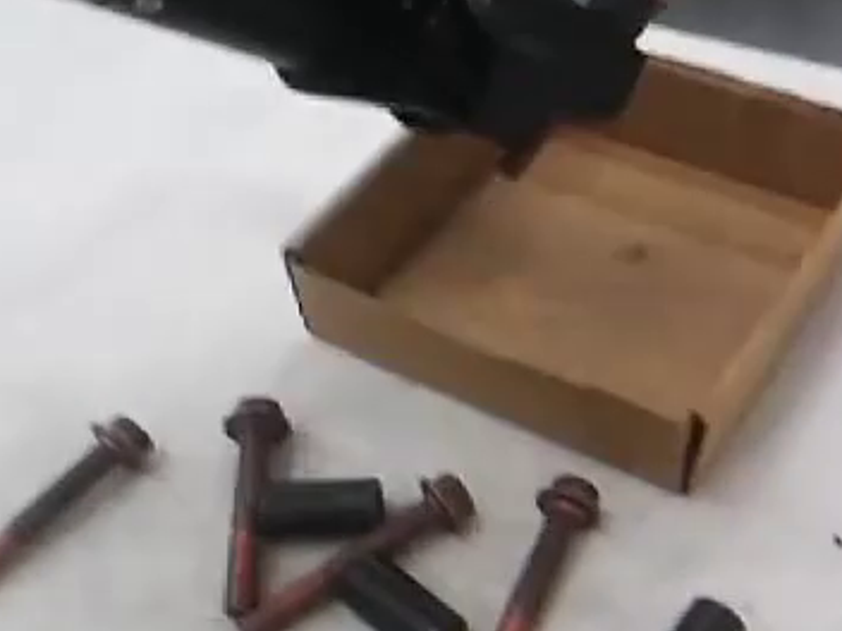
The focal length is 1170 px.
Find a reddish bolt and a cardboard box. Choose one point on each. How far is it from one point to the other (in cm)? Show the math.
Reddish bolt: at (446, 510), depth ≈ 34.3 cm
Cardboard box: at (611, 299), depth ≈ 40.9 cm
Offset in the image plane ≈ 8.5 cm
Depth offset = 40.9 - 34.3 = 6.6 cm
Total distance = √(offset in the image plane² + depth offset²) = √(8.5² + 6.6²) = 10.8 cm
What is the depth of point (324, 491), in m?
0.34
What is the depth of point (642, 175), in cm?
45.3
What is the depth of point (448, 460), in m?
0.37
